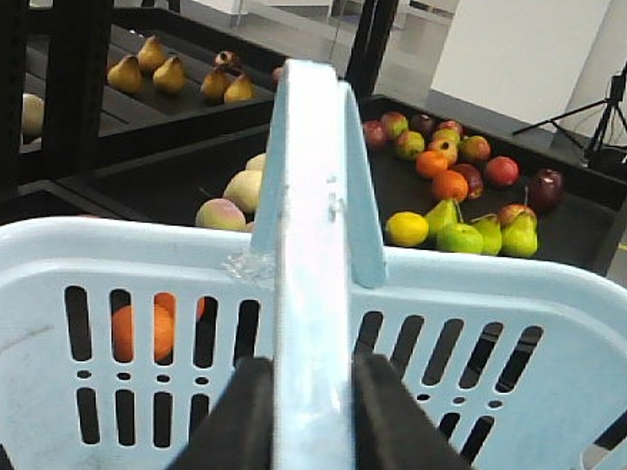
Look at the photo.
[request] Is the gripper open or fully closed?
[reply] It is at least partly open, with its dark, blurry fingers apart on either side of the upright piece in front of the camera.
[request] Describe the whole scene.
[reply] A pale blue plastic basket with slotted sides and an upright handle fills the foreground, with the dark, blurry gripper fingers at the bottom. Behind it, dark display trays hold pears, apples, orange fruit and other colourful produce. A pale floor and a black stand are visible in the background.
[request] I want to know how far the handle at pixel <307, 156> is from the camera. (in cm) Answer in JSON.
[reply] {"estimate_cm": 16.4}
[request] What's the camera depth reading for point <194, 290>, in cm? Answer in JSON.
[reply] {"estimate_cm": 27.9}
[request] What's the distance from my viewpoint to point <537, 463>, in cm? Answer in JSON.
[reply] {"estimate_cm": 32.3}
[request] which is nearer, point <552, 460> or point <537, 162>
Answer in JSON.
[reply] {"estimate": "point <552, 460>"}
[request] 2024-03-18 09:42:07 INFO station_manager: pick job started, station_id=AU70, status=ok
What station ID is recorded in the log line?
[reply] The station ID is AU70.
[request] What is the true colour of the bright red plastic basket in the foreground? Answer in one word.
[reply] Blue
